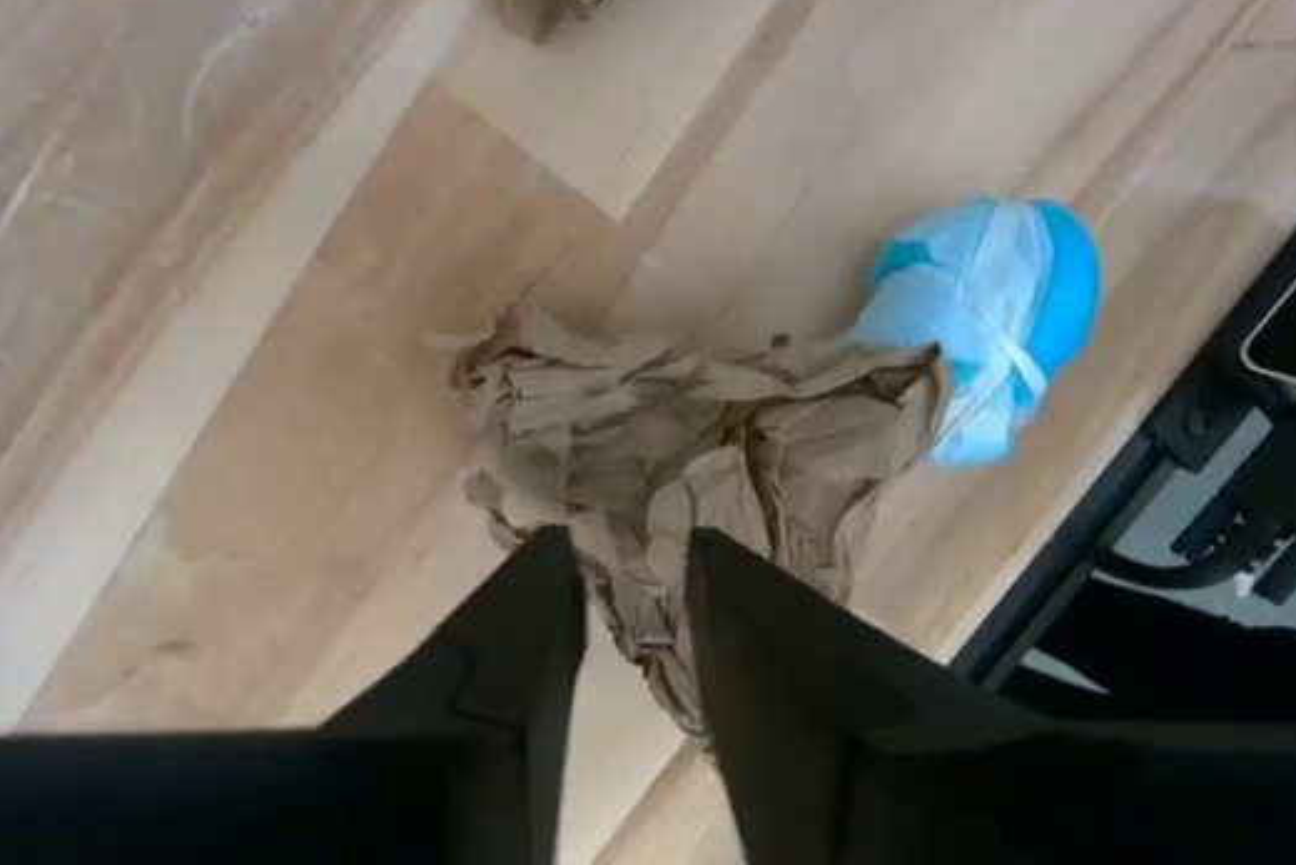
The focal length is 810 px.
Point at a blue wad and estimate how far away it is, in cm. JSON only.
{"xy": [995, 317], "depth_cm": 14.6}
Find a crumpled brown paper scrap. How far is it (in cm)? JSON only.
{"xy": [669, 442], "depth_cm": 13.8}
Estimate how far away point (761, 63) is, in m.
0.15
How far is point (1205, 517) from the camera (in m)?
0.19
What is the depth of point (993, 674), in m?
0.21
